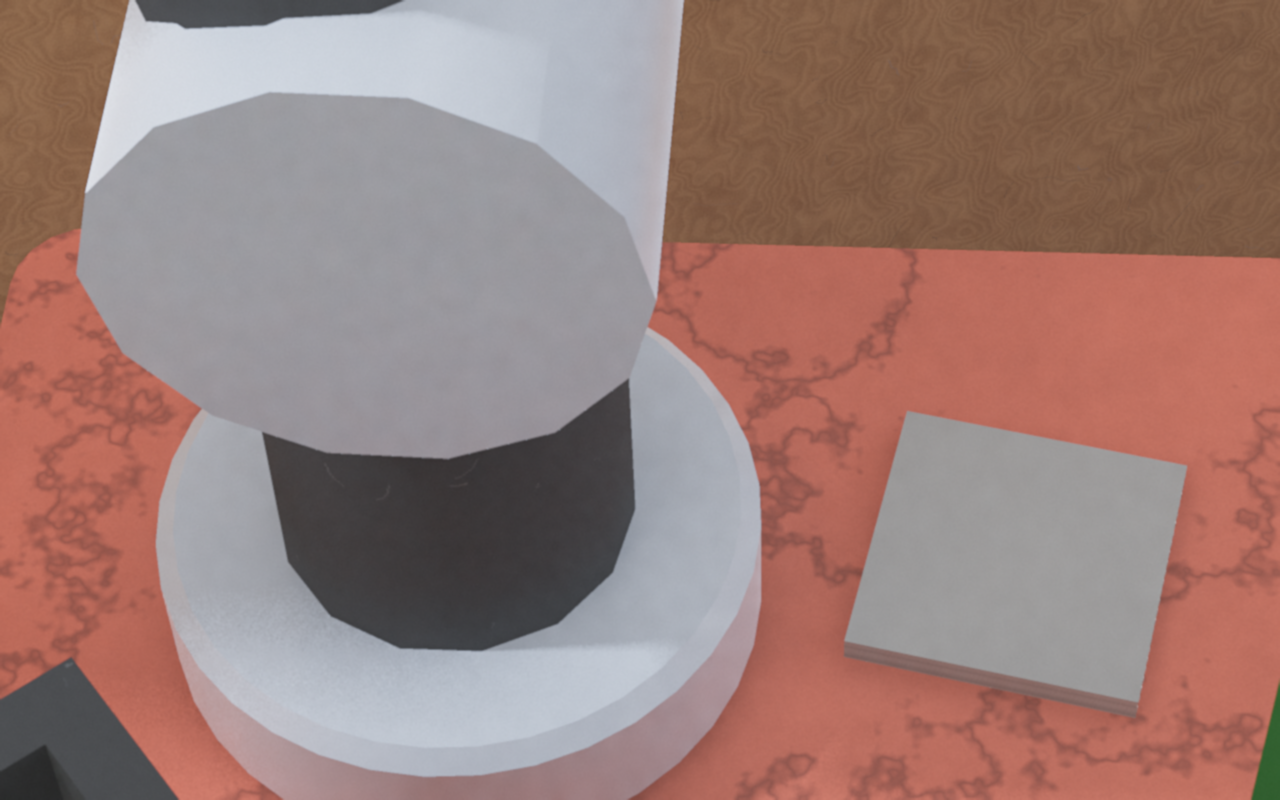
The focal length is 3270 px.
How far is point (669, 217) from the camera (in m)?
1.055
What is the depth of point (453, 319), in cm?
53.2
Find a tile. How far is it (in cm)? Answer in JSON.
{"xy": [1017, 563], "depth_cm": 68.4}
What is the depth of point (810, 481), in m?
0.706
